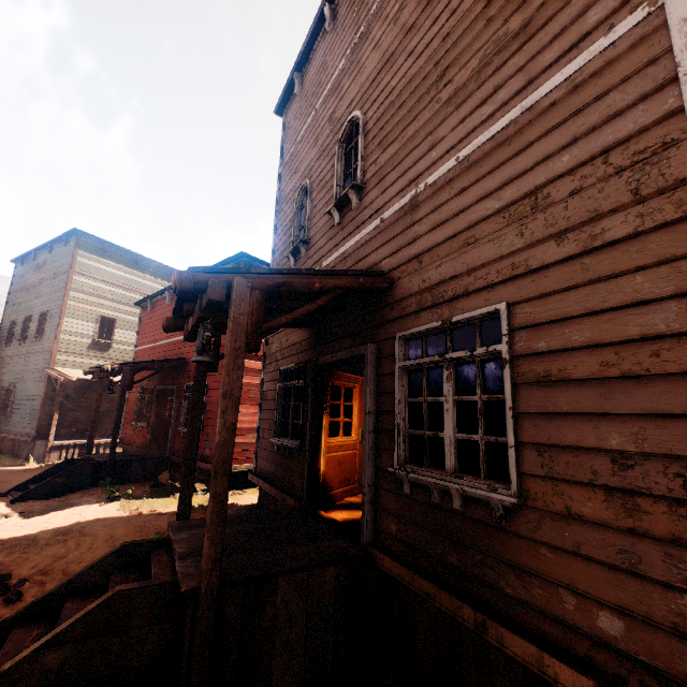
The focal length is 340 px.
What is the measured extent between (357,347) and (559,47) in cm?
333

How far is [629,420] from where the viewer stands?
1.99 m

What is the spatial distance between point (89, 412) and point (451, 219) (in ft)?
65.7

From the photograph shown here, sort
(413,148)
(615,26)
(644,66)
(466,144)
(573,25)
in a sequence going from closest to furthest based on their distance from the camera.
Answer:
(644,66)
(615,26)
(573,25)
(466,144)
(413,148)

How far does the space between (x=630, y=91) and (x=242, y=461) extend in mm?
10178

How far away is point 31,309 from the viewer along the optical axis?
1852 centimetres

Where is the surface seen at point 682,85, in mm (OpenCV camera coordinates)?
(1932, -1473, 1960)

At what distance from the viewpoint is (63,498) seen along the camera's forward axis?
877 cm

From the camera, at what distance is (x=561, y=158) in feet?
8.38

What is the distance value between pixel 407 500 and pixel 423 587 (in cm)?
73

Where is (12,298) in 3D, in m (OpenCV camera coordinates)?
(-19.69, -2.65, 20.42)

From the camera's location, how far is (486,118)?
10.6 feet

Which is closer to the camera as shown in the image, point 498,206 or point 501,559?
point 501,559

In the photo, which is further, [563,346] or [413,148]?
[413,148]

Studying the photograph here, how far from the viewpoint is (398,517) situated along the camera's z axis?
3.58 m

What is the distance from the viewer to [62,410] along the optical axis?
16.3 metres

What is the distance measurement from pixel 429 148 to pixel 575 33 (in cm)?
154

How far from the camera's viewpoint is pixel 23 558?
206 inches

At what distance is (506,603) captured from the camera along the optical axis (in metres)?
2.48

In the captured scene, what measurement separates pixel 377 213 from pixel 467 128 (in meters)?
1.57

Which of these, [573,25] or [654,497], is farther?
[573,25]

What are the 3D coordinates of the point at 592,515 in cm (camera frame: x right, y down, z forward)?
(150, 104, 208)

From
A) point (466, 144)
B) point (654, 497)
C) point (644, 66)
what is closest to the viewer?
point (654, 497)
